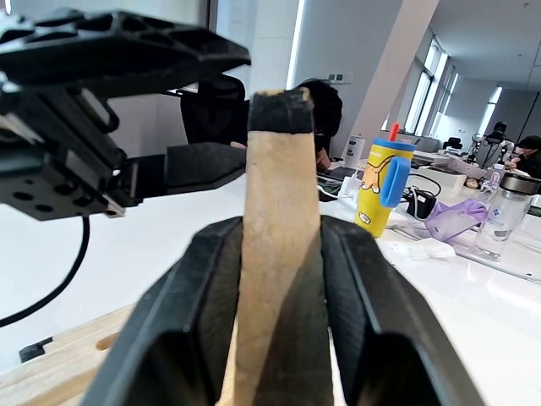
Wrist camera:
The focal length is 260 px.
Q: Work out how far the spot at pixel (256, 383) is from the camera's viewpoint. Give it in cm.
A: 7.4
Q: Find the distance between the spot at pixel (277, 123) and the camera. Give it in cm.
A: 9.9
Q: Range to the spot at pixel (352, 214) in cm?
A: 70.5
Q: How far away from the viewer does the spot at pixel (50, 123) sit in cm?
A: 10.9
